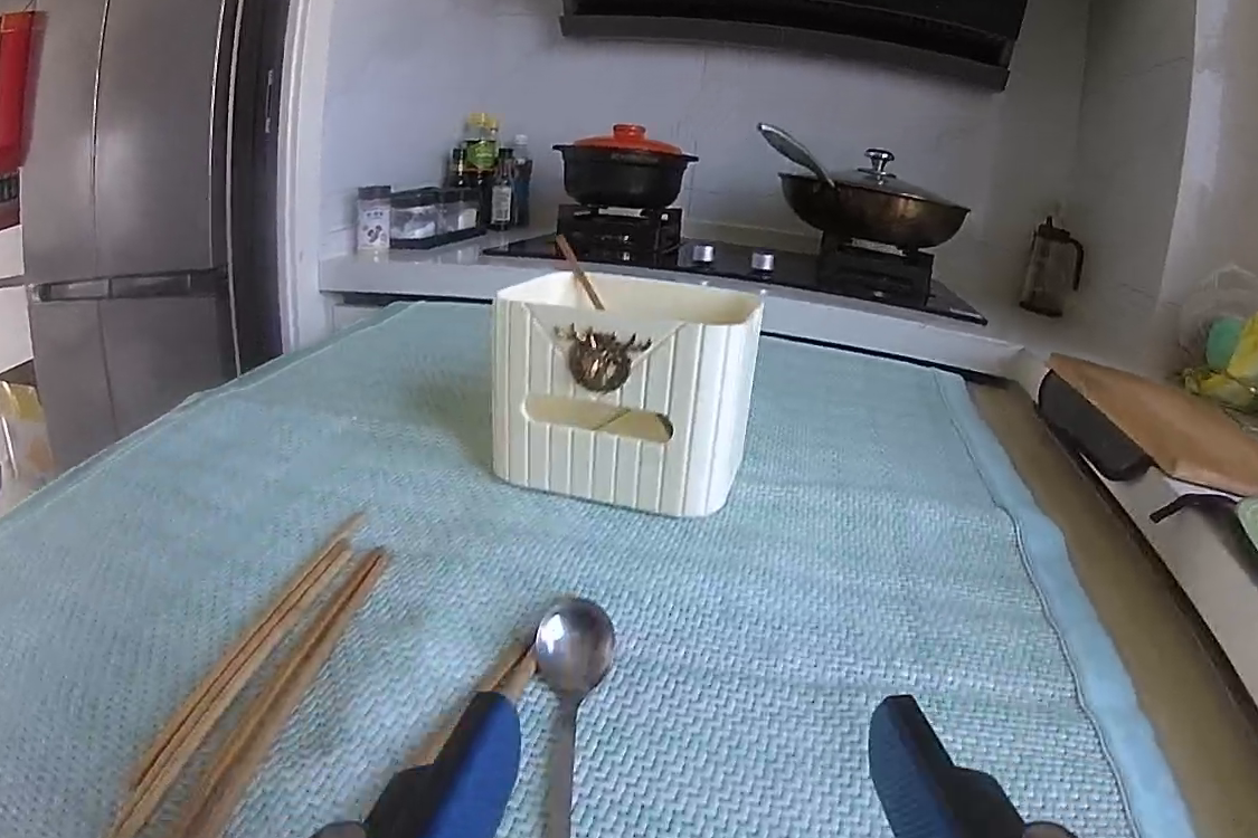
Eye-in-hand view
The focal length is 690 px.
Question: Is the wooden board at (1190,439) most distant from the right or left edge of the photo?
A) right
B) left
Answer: B) left

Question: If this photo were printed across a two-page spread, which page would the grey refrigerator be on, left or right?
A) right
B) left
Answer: B) left

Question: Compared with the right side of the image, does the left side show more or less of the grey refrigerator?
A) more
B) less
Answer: A) more

